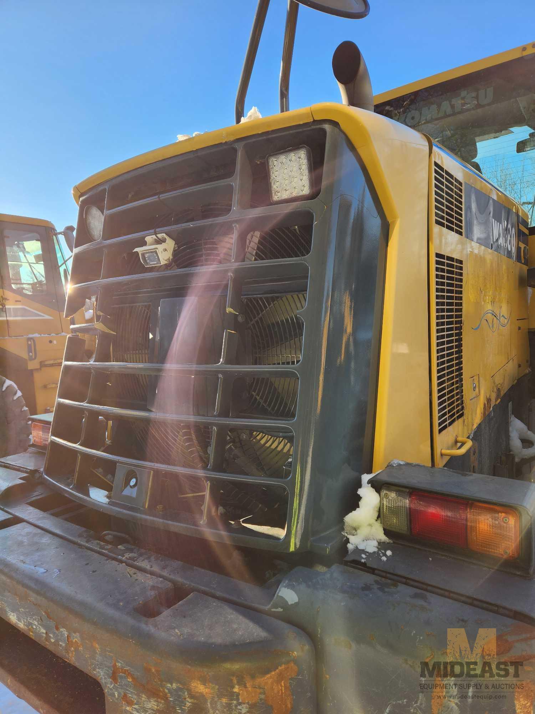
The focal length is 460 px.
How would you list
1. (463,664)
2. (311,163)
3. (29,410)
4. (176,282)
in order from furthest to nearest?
1. (29,410)
2. (176,282)
3. (311,163)
4. (463,664)

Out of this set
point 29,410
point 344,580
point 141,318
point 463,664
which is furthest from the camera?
point 29,410

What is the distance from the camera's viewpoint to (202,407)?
1672mm

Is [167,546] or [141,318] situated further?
[141,318]

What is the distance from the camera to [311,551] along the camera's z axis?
4.41 feet

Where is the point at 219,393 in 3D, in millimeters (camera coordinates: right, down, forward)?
(-154, 119, 1488)

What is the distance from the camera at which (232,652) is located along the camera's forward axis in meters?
1.06

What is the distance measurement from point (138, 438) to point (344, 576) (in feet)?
3.84

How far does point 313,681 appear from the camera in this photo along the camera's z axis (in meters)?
1.10

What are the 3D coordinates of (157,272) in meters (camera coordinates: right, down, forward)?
(-0.40, -0.31, 1.69)

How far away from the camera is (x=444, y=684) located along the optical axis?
39.6 inches

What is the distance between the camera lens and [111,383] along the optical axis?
2.06m

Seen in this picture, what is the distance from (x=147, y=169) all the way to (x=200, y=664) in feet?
5.39

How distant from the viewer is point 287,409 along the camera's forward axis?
5.50ft

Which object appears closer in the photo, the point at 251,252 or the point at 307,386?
the point at 307,386

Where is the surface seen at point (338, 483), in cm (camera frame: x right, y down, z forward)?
(22, 38, 141)

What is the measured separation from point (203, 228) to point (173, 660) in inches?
50.2

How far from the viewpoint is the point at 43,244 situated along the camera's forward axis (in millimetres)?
6301

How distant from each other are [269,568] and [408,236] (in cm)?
120

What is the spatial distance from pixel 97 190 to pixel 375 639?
196 cm

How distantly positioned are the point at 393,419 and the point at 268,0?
1795 mm

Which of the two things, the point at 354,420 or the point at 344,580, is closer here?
the point at 344,580

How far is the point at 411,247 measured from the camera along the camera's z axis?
5.40ft
